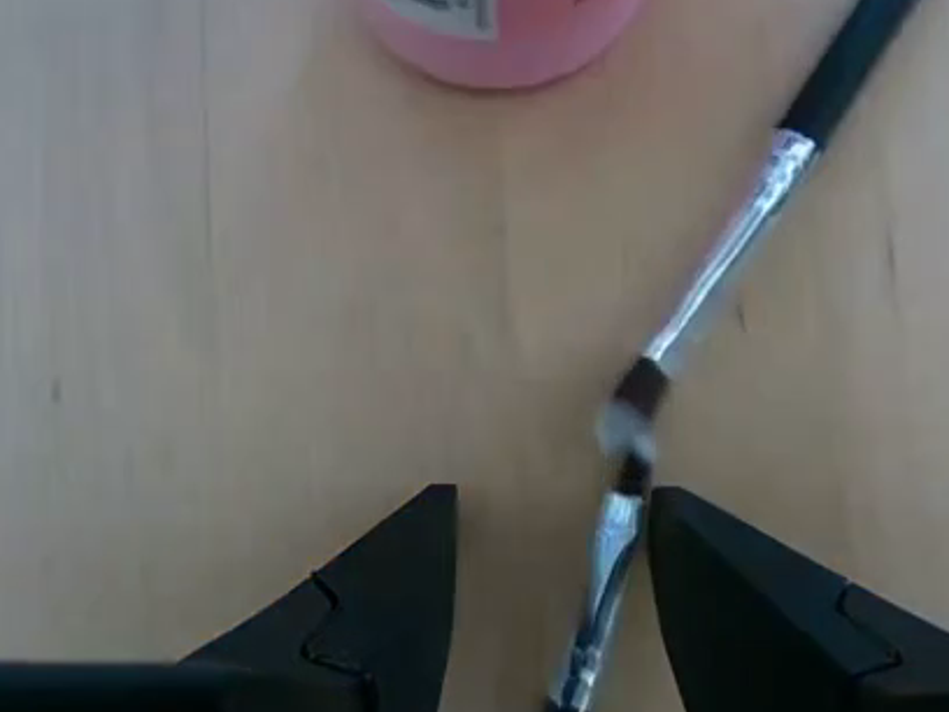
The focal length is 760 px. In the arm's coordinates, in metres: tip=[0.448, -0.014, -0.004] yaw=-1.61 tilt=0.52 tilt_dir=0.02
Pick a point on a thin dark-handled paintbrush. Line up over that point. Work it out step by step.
Thin dark-handled paintbrush: at (596, 601)
Where the gripper would land: (551, 518)
Gap right in the picture ≈ 0.006 m
Gap up in the picture ≈ -0.012 m
Picture right, in the arm's axes = (cos(yaw), sin(yaw)) = (cos(-1.61), sin(-1.61)) = (-0.039, -0.999)
Picture up, in the arm's axes = (-sin(yaw), cos(yaw)) = (0.999, -0.039)
Move = gap right × picture right + gap up × picture up = 0.006 × (-0.039, -0.999) + (-0.012) × (0.999, -0.039) = (-0.012, -0.006) m
Target = tip + move = (0.448, -0.014) + (-0.012, -0.006) = (0.436, -0.020) m
Distance to move = √((-0.012)² + (-0.006)²) = 0.013 m
Already lined up (within 0.02 m)? 0.013 < 0.02, so yes
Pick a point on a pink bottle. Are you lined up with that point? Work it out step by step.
Pink bottle: at (498, 15)
Where the gripper would land: (551, 518)
Gap right in the picture ≈ -0.007 m
Gap up in the picture ≈ 0.063 m
Picture right, in the arm's axes = (cos(yaw), sin(yaw)) = (cos(-1.61), sin(-1.61)) = (-0.039, -0.999)
Picture up, in the arm's axes = (-sin(yaw), cos(yaw)) = (0.999, -0.039)
Move = gap right × picture right + gap up × picture up = -0.007 × (-0.039, -0.999) + 0.063 × (0.999, -0.039) = (0.063, 0.005) m
Target = tip + move = (0.448, -0.014) + (0.063, 0.005) = (0.511, -0.009) m
Distance to move = √(0.063² + 0.005²) = 0.063 m
Lined up (within 0.02 m)? 0.063 ≥ 0.02, so no
